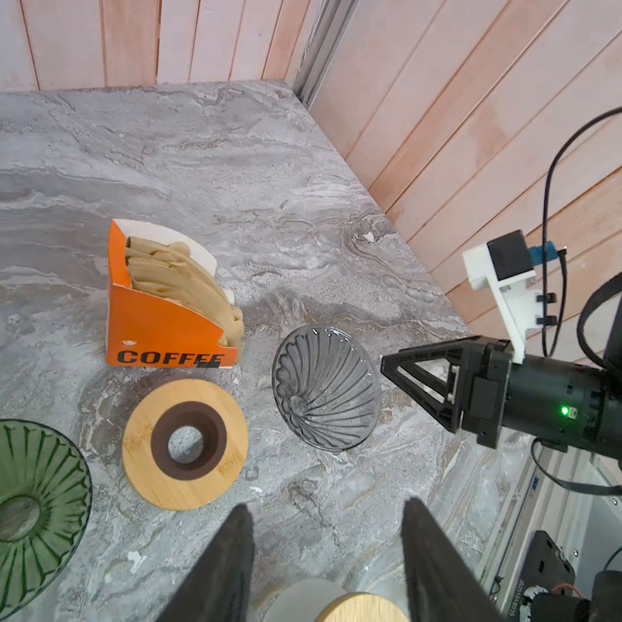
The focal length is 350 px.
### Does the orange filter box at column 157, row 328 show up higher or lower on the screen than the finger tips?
In the shot, the orange filter box at column 157, row 328 appears higher than the finger tips.

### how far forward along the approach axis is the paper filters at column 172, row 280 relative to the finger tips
Around 20 cm forward.

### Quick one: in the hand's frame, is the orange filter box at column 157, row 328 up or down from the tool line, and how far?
The up/down move of the end effector in its own frame that lines it up with the orange filter box at column 157, row 328 is 4 cm down.

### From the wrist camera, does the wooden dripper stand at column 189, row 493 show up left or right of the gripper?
I'd say left.

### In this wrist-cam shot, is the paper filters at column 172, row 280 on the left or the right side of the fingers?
Left, no doubt.

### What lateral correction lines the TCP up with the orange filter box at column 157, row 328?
Around 13 cm to the left.

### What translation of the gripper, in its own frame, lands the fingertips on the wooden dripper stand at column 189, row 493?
It's 11 cm to the left, 15 cm down and 13 cm forward.

